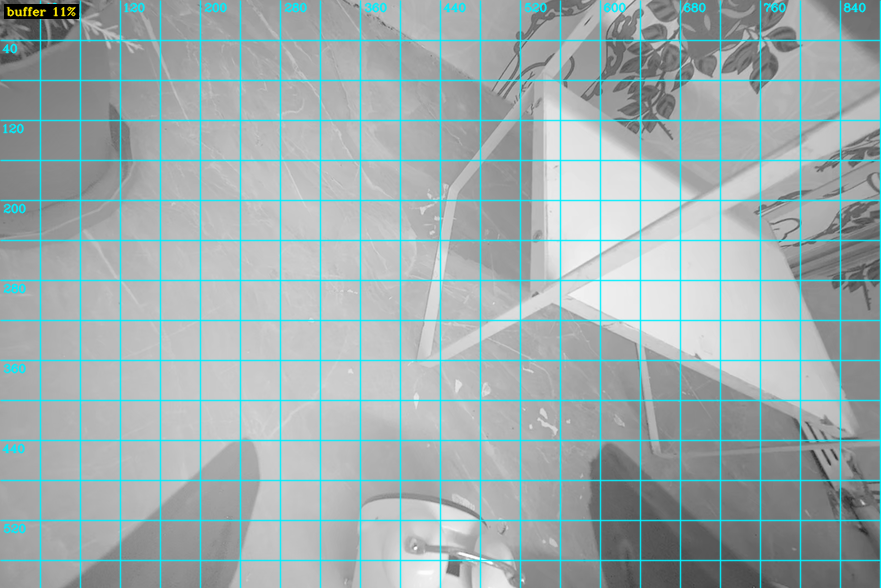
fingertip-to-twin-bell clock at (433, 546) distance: 11.5 cm
